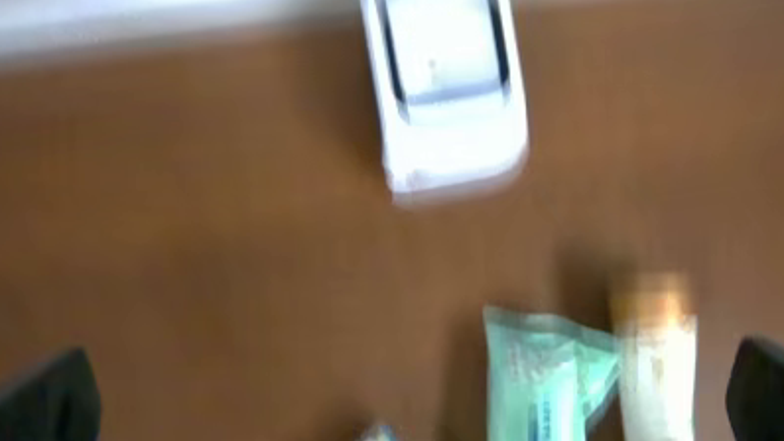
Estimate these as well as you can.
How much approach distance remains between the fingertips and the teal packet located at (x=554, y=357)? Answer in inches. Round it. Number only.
8
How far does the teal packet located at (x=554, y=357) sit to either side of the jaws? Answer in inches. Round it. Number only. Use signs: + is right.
+3
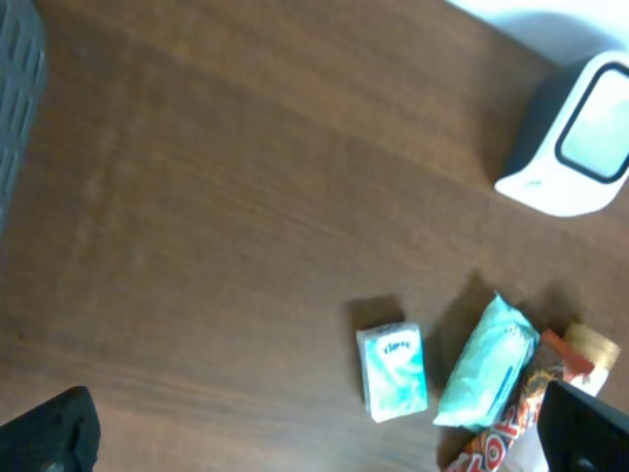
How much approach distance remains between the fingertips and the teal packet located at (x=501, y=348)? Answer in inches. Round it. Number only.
10
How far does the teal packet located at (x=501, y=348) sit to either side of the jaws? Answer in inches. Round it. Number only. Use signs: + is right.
+6
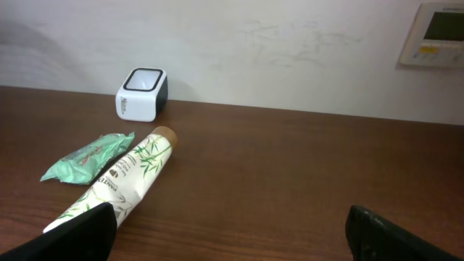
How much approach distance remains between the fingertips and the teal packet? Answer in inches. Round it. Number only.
8
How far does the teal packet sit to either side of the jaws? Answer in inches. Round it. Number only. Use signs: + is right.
-8
